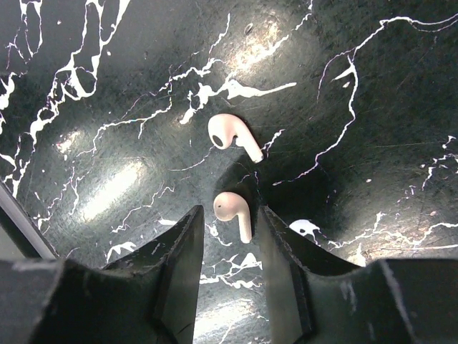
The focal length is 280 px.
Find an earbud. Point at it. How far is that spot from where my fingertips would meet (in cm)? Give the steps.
Where the fingertips would meet: at (228, 211), depth ≈ 14.9 cm
Earbud: at (225, 125), depth ≈ 13.3 cm
Forward = object depth - fingertip depth = 13.3 - 14.9 = -1.6 cm
Right of the fingertips ≈ -0.1 cm
Down from the fingertips ≈ -4.3 cm
Total distance = √(forward² + right² + down²) = √((-1.6)² + (-0.1)² + (-4.3)²) = 4.6 cm
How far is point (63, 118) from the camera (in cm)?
18.7
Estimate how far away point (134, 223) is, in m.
0.19
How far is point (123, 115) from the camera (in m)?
0.17
